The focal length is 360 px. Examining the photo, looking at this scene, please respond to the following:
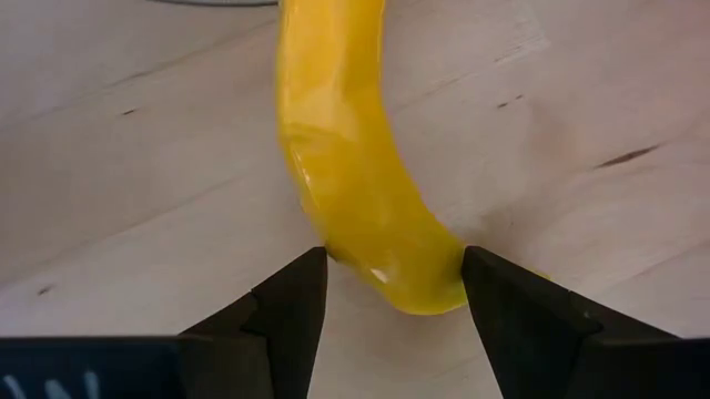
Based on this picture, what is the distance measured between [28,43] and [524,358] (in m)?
0.172

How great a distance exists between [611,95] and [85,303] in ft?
0.666

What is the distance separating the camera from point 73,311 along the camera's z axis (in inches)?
4.91

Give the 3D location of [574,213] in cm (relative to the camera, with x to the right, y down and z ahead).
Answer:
(7.9, 0.3, 13.1)

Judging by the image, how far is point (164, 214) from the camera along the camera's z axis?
12.6 cm

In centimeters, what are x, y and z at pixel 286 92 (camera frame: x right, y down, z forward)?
(-2.2, -3.5, 11.1)

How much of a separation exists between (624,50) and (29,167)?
214mm

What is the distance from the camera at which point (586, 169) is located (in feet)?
0.428

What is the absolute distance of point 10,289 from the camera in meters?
0.123

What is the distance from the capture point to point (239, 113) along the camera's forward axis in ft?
0.414

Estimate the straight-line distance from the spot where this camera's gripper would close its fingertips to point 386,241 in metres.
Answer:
0.010

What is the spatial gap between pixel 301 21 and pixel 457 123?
61 millimetres

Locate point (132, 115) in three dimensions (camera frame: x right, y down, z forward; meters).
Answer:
(-0.078, -0.031, 0.123)

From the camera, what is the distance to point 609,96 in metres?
0.130

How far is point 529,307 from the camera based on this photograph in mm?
69

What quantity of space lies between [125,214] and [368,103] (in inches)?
3.64

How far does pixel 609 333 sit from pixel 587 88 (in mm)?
102

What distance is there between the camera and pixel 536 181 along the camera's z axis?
129 millimetres

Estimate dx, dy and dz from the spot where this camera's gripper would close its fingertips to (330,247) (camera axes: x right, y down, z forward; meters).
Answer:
(-0.019, -0.005, 0.007)

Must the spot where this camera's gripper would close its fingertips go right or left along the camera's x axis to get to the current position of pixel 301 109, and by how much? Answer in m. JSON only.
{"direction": "left", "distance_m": 0.028}

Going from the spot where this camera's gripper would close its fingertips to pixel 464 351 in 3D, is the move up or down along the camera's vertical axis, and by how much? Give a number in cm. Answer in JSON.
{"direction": "down", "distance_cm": 3.6}

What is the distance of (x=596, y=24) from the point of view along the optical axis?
128 millimetres
